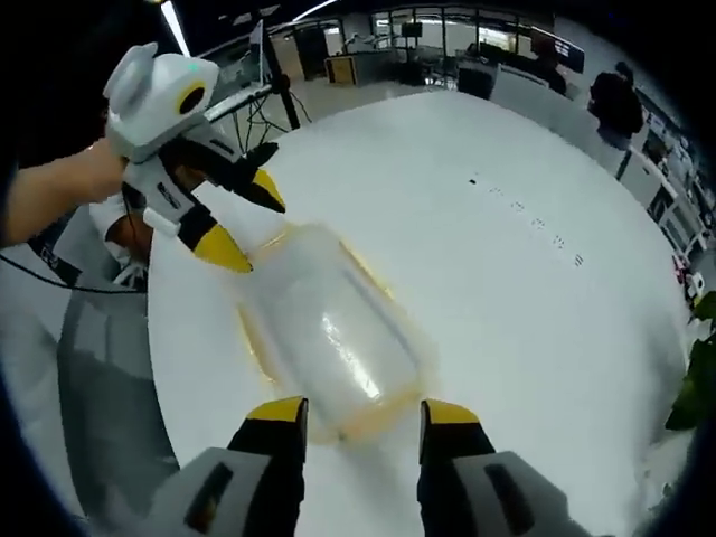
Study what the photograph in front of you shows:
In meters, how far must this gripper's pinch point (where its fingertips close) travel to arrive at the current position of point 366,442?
0.10

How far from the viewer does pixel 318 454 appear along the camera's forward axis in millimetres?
176

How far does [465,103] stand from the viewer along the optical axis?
1.849 feet

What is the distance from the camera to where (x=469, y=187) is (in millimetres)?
323

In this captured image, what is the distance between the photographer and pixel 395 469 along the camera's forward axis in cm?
16.1

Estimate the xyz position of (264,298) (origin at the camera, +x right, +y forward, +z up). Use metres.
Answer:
(-0.115, 0.272, -0.016)

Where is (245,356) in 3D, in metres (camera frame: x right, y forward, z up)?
(-0.127, 0.236, -0.080)

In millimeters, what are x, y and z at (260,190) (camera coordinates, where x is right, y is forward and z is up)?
(-88, 186, 85)

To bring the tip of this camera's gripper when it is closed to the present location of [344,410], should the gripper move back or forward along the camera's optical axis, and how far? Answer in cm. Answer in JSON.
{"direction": "forward", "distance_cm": 6.9}

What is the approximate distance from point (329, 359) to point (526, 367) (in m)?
0.20

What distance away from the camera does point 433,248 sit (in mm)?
272

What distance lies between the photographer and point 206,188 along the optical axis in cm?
46.7

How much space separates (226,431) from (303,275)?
0.21 metres

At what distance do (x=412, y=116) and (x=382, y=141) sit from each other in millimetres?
183

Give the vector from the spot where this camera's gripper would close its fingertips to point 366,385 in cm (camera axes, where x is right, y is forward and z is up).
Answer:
(-0.4, 7.8, -3.8)

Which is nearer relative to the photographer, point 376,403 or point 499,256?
point 376,403

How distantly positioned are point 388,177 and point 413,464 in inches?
15.32

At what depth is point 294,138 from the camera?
509 mm

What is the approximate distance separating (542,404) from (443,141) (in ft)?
1.61

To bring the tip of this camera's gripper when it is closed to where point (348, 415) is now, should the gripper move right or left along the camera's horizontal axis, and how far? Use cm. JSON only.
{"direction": "left", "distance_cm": 2.1}

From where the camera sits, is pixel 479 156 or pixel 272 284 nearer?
pixel 272 284

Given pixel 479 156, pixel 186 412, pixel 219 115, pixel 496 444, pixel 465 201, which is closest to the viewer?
pixel 496 444

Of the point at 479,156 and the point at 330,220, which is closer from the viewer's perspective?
the point at 330,220

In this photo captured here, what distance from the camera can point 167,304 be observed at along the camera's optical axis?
29.6 centimetres

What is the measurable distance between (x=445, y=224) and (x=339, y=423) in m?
0.27

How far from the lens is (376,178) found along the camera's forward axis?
1.175 feet

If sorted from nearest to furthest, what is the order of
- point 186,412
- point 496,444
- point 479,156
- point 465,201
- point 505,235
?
point 496,444
point 186,412
point 505,235
point 465,201
point 479,156
